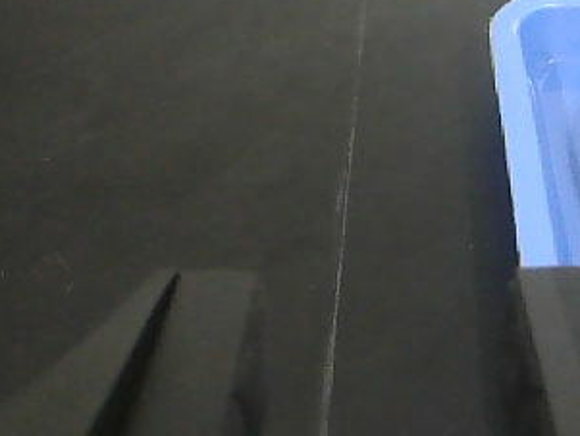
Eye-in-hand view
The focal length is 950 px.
<question>The tray at (567, 97) is how far from the camera? [cm] Digits only.</question>
<answer>45.2</answer>
<question>The point at (505, 120) is how far from the camera? [cm] Digits only.</question>
<answer>40.4</answer>
<question>The point at (307, 284) is how far from the camera? [cm] Digits only.</question>
<answer>39.4</answer>
<question>The point at (276, 348) is how far from the camera? [cm] Digits only.</question>
<answer>37.5</answer>
<question>The point at (216, 226) is how far from the camera? [cm] Digits only.</question>
<answer>42.2</answer>
<question>The point at (29, 87) is how far from the camera? [cm] Digits only.</question>
<answer>50.6</answer>
<question>Does the point at (505, 64) appear deeper in the image than the point at (226, 431)? Return a boolean.</question>
<answer>true</answer>
<question>Work out how far the point at (29, 87) is from the tray at (567, 97). [cm] Digits only.</question>
<answer>27.5</answer>
